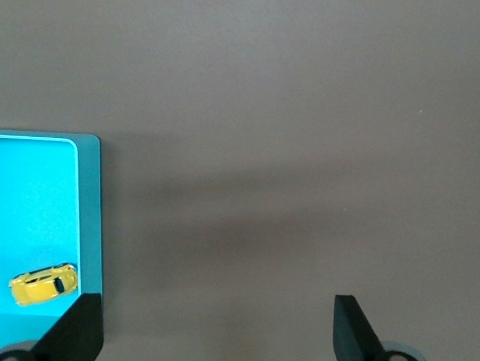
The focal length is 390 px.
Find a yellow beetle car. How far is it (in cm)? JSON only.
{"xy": [43, 285], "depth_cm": 55.1}
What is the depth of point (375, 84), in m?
0.568
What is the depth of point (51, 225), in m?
0.608
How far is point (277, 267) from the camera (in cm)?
62.6
